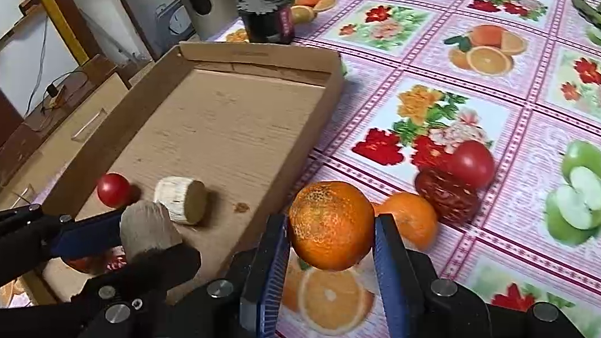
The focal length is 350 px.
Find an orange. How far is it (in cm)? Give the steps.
Location: (330, 214)
Edges: (331, 181), (331, 270)
Size in pixels = 270 - 181 = 89 px
Physical size ~ 3.1 cm
Depth = focal length * physical size / size in pixels = 350 * 3.1 / 89 = 12.2 cm
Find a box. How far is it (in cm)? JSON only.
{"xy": [233, 118], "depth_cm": 30.9}
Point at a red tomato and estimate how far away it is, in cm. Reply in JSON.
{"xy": [471, 164], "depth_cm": 20.4}
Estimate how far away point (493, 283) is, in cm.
17.1
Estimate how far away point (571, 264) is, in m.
0.16
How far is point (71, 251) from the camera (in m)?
0.13
